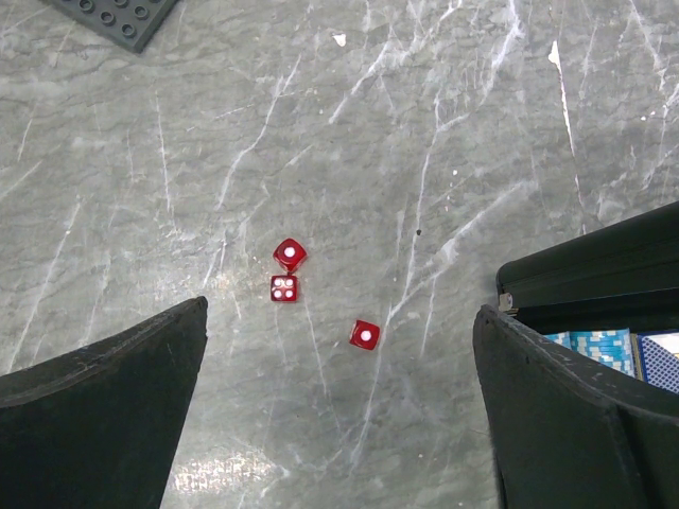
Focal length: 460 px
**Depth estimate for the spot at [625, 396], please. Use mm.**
74 millimeters

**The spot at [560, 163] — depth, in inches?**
14.1 inches

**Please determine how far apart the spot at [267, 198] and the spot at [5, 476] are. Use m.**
0.276 meters

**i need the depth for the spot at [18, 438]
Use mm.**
69 millimeters

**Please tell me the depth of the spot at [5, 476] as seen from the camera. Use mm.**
67 millimeters

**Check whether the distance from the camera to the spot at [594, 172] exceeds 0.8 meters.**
No

